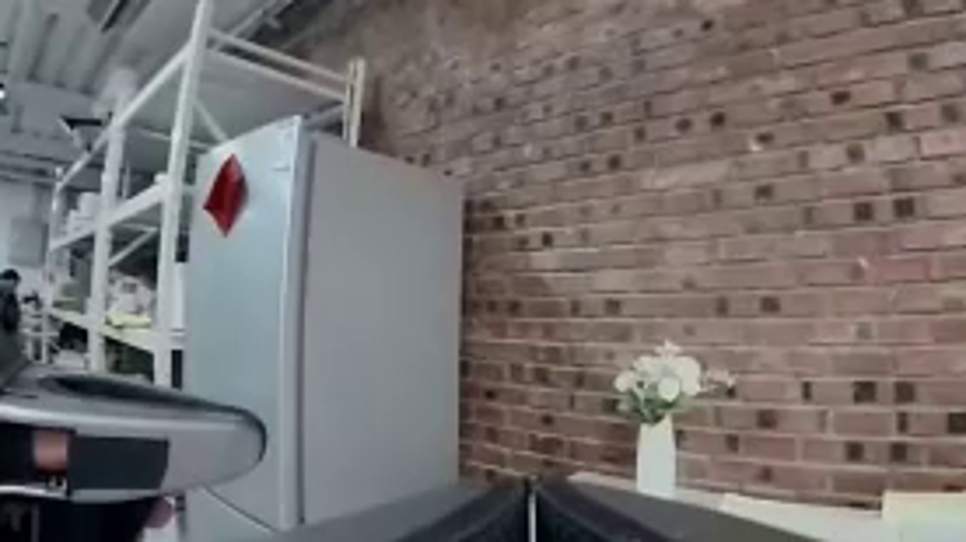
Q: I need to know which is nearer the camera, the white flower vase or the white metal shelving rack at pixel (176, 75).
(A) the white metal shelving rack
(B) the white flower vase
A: B
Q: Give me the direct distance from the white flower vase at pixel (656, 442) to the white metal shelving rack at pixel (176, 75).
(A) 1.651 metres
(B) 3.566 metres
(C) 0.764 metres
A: A
